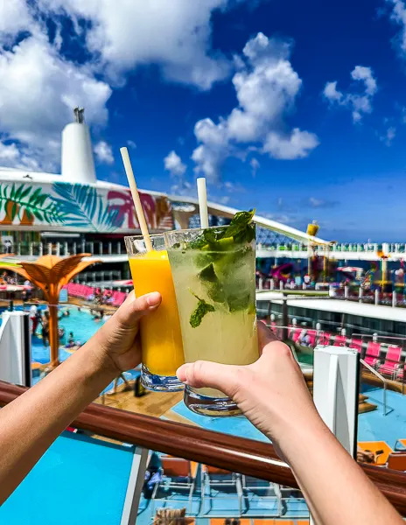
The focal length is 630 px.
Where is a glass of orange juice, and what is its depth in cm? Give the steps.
Position in the image: (157, 320)
Endpoints: (150, 236), (166, 390)
Size in the image = √((166 - 150)² + (390 - 236)²) = 155 px
True size ≈ 13.7 cm
Distance from the camera = focal length · true size / size in the image = 630 · 13.7 / 155 = 55.7 cm
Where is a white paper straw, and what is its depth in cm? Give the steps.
Position in the image: (136, 198)
Endpoints: (122, 148), (150, 250)
Size in the image = √((150 - 122)² + (250 - 148)²) = 106 px
True size ≈ 9.8 cm
Distance from the camera = focal length · true size / size in the image = 630 · 9.8 / 106 = 58.2 cm
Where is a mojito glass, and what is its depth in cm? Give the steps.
Position in the image: (215, 303)
Endpoints: (213, 227), (219, 415)
Size in the image = √((219 - 213)² + (415 - 227)²) = 188 px
True size ≈ 15.6 cm
Distance from the camera = focal length · true size / size in the image = 630 · 15.6 / 188 = 52.3 cm
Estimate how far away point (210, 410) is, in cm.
52.6
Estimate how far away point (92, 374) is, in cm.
56.7
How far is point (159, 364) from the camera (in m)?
0.560
